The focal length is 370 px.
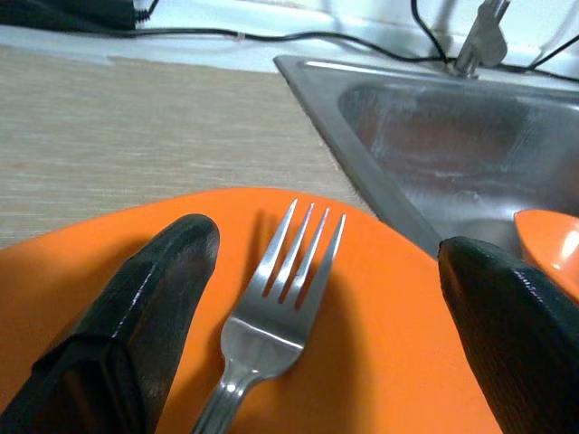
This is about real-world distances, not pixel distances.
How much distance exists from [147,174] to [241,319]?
0.364 ft

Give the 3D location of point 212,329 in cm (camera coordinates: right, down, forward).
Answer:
(-2.4, 3.6, 11.8)

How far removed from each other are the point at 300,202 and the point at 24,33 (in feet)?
1.08

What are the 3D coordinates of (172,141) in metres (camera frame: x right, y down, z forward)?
(-0.070, -0.047, 0.222)

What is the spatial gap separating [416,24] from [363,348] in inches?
19.97

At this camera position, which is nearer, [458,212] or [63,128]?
[63,128]

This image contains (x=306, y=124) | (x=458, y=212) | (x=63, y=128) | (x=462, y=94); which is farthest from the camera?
(x=458, y=212)

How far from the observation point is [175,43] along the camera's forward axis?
1.222 feet

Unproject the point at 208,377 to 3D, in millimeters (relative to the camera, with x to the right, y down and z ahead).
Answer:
(-23, 46, 106)

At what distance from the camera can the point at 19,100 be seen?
0.754ft

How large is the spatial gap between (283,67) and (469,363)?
13.60 inches

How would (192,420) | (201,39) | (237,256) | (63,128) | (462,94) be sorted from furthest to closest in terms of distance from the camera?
1. (462,94)
2. (201,39)
3. (63,128)
4. (237,256)
5. (192,420)

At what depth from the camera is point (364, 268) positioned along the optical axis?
0.15 meters

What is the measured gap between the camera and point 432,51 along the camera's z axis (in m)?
0.50

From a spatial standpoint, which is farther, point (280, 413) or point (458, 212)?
point (458, 212)

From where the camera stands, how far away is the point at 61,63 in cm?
28.4

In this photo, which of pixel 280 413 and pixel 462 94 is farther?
pixel 462 94

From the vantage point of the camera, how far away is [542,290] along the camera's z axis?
6.8cm

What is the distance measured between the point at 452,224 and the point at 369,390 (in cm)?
47.2

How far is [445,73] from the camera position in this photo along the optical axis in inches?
19.06

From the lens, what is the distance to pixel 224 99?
0.28m

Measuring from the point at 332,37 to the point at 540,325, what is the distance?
18.74 inches

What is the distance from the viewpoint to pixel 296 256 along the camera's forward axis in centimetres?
14.2
